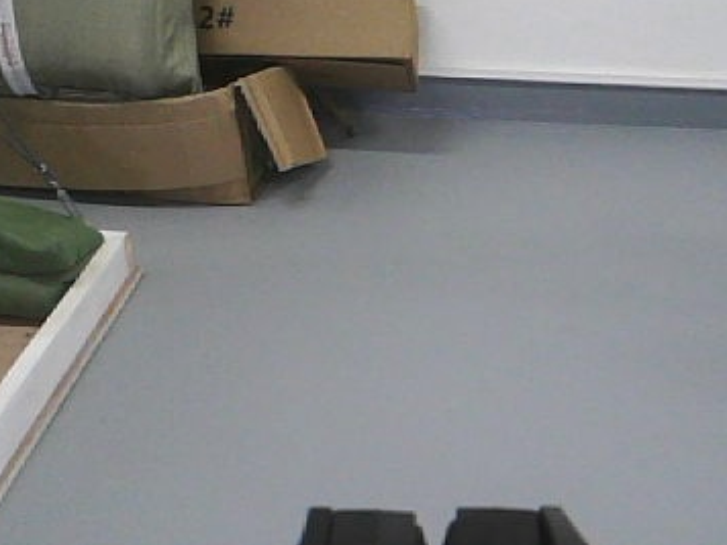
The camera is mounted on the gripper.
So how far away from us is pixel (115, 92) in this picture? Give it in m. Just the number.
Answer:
2.06
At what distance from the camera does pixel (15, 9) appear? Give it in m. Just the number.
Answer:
2.02
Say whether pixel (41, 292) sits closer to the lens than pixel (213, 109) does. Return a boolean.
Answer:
True
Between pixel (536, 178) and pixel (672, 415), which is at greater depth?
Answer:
pixel (536, 178)
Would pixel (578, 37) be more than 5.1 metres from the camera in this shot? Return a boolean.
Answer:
False
